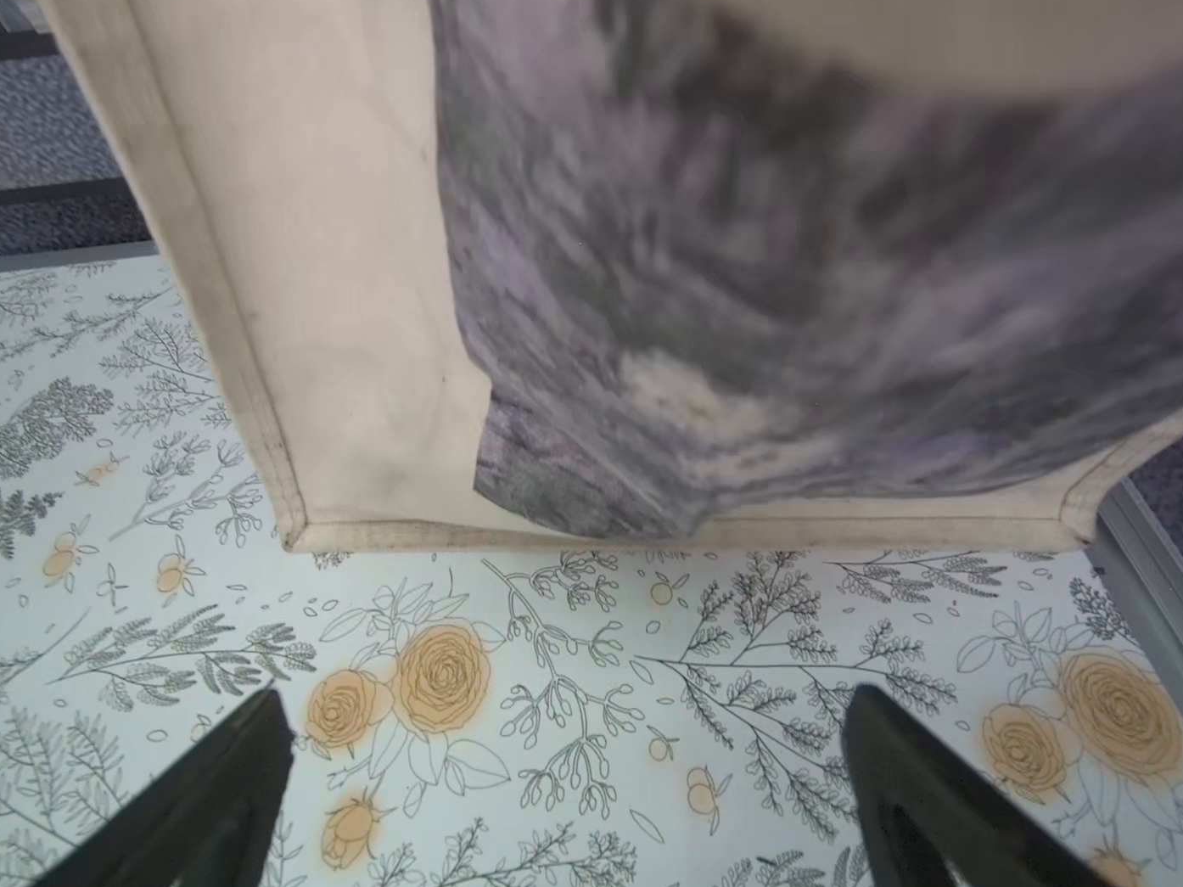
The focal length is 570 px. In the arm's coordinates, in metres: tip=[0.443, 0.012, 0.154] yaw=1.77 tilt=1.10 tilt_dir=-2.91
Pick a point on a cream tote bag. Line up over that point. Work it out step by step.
Cream tote bag: at (335, 232)
Going straight down, the gripper lands at: (583, 787)
Error right in the picture ≈ -0.063 m
Error up in the picture ≈ 0.109 m
Picture right, in the arm's axes = (cos(yaw), sin(yaw)) = (cos(1.77), sin(1.77)) = (-0.198, 0.980)
Picture up, in the arm's axes = (-sin(yaw), cos(yaw)) = (-0.980, -0.198)
Move = error right · picture right + error up · picture up = -0.063 · (-0.198, 0.980) + 0.109 · (-0.980, -0.198) = (-0.094, -0.083) m
New position = tip + move = (0.443, 0.012) + (-0.094, -0.083) = (0.349, -0.071) m
Distance to move = √((-0.094)² + (-0.083)²) = 0.125 m
Lined up before moving (within 0.02 m)? 0.125 ≥ 0.02, so no
